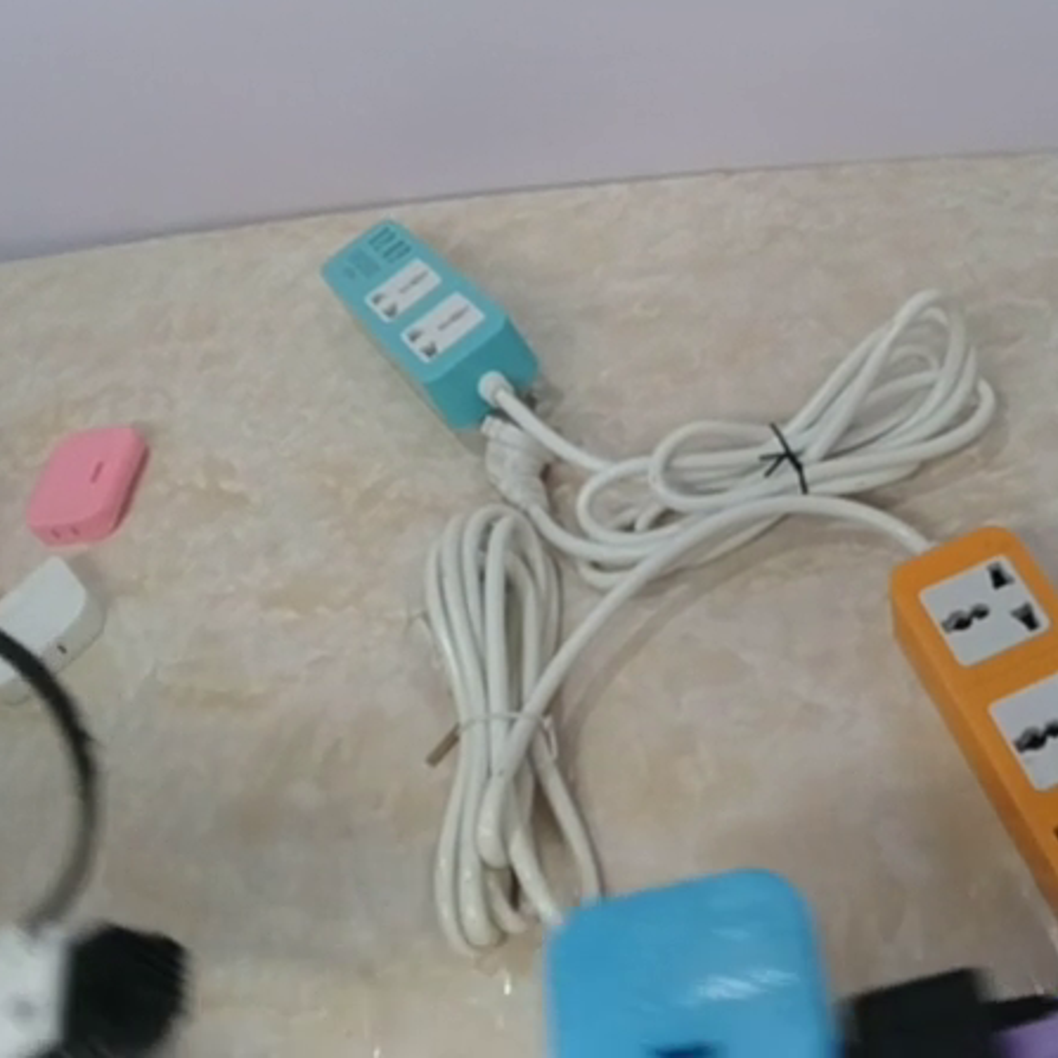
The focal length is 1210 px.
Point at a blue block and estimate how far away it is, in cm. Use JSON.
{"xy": [701, 969], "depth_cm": 26.4}
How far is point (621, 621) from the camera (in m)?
0.47
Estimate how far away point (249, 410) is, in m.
0.60
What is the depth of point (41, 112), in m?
0.68
